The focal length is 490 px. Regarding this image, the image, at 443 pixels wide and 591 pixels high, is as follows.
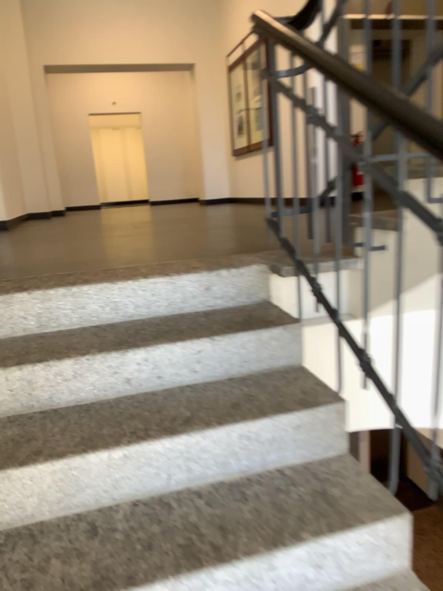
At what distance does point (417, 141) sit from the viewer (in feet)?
3.56

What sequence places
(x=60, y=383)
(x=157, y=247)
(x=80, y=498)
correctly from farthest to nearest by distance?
1. (x=157, y=247)
2. (x=60, y=383)
3. (x=80, y=498)

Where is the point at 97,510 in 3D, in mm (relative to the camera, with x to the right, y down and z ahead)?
(-323, 577, 1274)

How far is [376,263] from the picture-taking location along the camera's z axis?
6.09 feet

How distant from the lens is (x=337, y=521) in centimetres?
117

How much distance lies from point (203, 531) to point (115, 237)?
224 cm

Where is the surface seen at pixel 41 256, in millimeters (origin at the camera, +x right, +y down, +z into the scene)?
(-917, -168, 2500)

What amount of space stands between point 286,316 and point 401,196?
2.37 ft

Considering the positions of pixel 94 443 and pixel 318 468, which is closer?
pixel 94 443

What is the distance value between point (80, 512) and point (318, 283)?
3.85 ft

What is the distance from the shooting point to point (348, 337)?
57.0 inches

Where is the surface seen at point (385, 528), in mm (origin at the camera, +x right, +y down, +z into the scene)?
(391, 569, 1159)

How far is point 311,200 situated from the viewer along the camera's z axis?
1781 mm

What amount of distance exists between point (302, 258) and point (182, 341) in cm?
57

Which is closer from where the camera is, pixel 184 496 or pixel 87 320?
pixel 184 496

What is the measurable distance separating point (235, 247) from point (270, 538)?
1.54 metres

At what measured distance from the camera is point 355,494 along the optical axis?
126 cm

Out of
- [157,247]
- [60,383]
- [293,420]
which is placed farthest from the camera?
[157,247]

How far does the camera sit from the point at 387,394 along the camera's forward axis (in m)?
1.31

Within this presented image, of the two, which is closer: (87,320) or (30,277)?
(87,320)

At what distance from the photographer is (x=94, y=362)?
150 centimetres

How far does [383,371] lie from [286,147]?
0.91 metres

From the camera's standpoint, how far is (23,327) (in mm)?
1719
